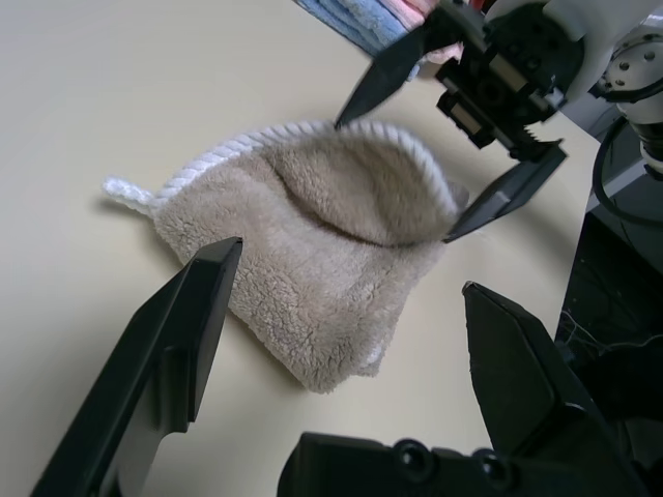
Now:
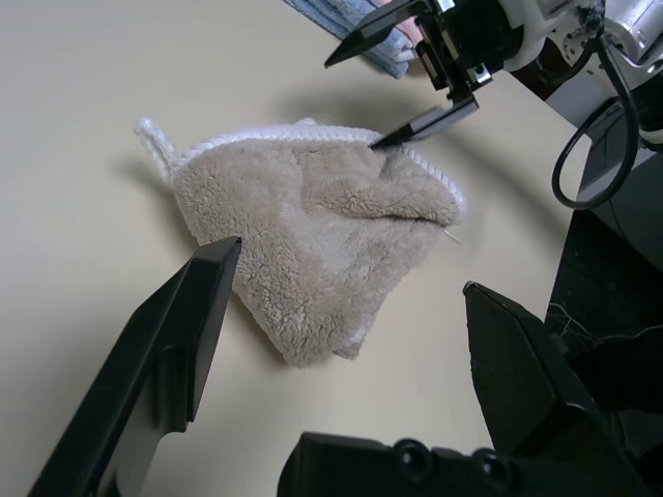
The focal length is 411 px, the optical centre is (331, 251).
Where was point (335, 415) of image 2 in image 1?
[339, 423]
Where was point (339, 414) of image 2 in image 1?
[343, 422]
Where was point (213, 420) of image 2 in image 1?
[216, 426]
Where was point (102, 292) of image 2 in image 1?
[106, 293]
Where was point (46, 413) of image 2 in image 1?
[47, 416]
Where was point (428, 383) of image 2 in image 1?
[434, 392]
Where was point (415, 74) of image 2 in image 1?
[426, 77]
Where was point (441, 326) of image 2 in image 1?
[449, 334]
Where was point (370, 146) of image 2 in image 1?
moved
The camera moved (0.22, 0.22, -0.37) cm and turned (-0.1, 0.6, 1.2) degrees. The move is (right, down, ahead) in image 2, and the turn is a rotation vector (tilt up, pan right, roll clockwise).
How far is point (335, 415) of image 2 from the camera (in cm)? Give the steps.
Match in image 1: (339, 423)
Lens distortion: small
Corrected for the turn = (339, 423) rotated by (0.1, -0.6, -1.2) degrees = (338, 422)
Parallax in y = 422 − 415 = 7 px, too small to triangulate
Estimated depth ≈ 23.0 cm
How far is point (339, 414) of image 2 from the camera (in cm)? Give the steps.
Match in image 1: (343, 422)
Lens distortion: small
Corrected for the turn = (343, 422) rotated by (0.1, -0.6, -1.2) degrees = (342, 421)
Parallax in y = 421 − 414 = 7 px, too small to triangulate
Estimated depth ≈ 23.1 cm
